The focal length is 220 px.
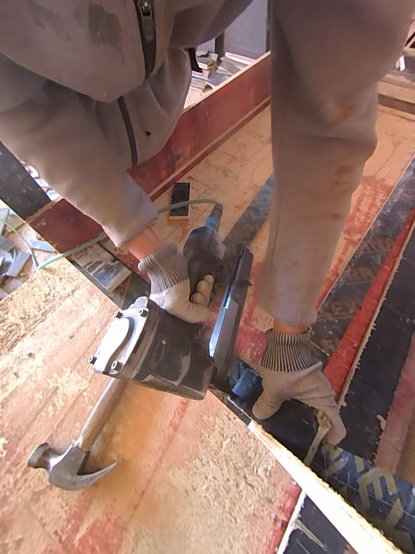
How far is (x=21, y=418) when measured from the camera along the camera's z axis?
390mm

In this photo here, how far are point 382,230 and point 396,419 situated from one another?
1.319 ft

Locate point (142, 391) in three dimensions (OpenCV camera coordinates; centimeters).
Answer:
(-11.9, 20.9, 40.4)

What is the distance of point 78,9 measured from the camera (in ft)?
0.491

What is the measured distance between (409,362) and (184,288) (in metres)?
0.471

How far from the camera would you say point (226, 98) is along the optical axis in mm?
639

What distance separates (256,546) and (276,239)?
1.430 feet

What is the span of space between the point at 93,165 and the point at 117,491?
18.84 inches

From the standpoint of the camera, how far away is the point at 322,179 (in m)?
0.239

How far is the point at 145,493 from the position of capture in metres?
0.343

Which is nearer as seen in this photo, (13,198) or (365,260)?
(13,198)

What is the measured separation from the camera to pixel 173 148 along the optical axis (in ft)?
1.932

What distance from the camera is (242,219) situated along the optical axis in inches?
22.34

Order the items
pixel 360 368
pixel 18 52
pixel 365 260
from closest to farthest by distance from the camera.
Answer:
1. pixel 18 52
2. pixel 360 368
3. pixel 365 260

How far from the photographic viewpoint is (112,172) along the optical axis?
0.956 ft

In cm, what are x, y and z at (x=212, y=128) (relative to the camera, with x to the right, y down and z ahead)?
(1.6, -44.9, 66.3)

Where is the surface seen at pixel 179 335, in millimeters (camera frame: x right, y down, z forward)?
(-36, 74, 284)

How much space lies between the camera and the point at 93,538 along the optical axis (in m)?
0.322

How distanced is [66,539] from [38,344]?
0.307m

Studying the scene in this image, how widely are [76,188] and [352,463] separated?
40.7cm

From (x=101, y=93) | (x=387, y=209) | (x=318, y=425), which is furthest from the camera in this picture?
(x=387, y=209)

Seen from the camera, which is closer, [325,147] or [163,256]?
[325,147]

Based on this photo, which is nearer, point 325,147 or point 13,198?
point 325,147
